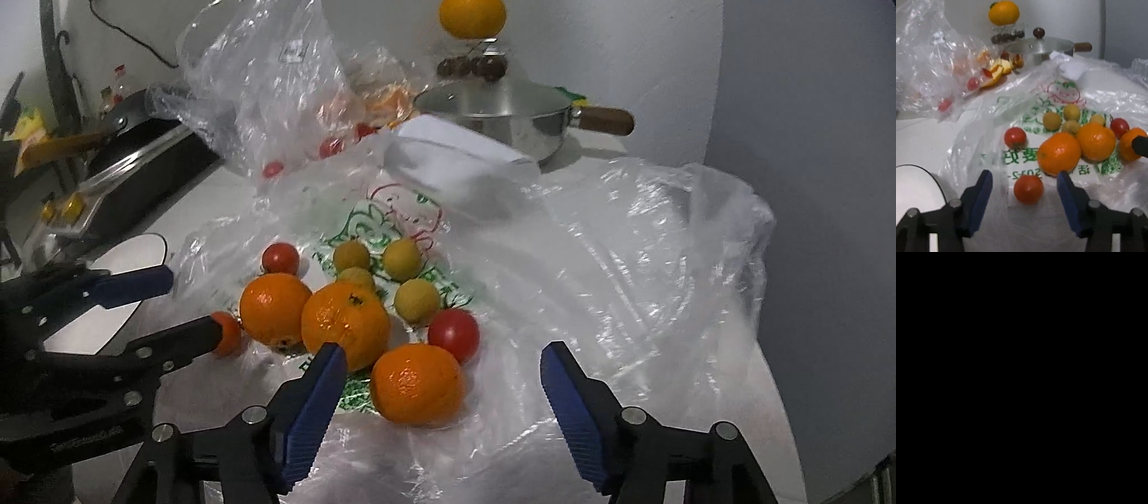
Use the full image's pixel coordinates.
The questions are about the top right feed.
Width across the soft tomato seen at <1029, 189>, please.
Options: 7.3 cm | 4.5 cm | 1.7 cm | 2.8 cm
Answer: 2.8 cm
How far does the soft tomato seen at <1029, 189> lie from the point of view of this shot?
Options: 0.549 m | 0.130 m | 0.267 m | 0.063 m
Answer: 0.130 m
